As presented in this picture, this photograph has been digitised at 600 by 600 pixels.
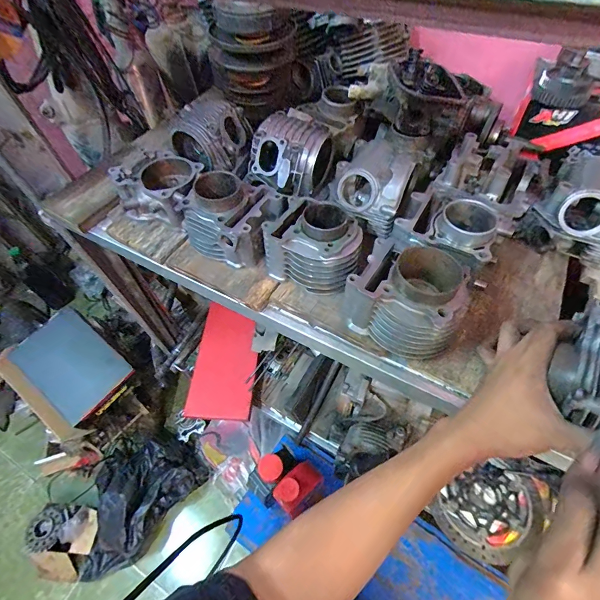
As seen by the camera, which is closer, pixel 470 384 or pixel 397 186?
pixel 470 384

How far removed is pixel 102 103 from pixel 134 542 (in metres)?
1.259

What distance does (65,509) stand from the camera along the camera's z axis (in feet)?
3.997

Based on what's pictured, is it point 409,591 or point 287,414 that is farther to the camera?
point 287,414

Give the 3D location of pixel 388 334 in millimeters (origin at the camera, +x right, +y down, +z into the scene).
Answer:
(104, 41, 421)

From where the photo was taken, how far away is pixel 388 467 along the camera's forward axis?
0.372 meters

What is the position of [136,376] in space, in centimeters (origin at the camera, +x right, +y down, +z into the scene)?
(-58.6, 27.4, 129.4)

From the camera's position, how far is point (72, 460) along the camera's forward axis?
1.358 metres

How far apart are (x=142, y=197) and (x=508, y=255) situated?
534 millimetres

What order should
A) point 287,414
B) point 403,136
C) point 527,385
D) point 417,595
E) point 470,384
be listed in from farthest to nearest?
point 287,414, point 417,595, point 403,136, point 470,384, point 527,385

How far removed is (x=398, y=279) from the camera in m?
0.401

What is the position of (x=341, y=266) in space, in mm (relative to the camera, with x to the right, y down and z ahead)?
(52, -42, 455)

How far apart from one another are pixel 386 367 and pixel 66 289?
1.978 meters

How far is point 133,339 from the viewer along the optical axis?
153.6 cm

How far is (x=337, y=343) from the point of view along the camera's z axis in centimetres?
46.3

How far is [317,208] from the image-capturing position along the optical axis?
1.521ft

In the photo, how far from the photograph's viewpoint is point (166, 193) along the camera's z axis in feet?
1.708

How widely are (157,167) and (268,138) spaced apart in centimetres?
19.0

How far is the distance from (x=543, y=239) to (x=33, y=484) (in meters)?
1.788

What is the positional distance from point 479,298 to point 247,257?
0.314 m

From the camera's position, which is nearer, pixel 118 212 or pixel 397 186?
pixel 397 186

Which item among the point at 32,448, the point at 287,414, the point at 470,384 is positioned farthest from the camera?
the point at 32,448

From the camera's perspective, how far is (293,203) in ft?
1.609
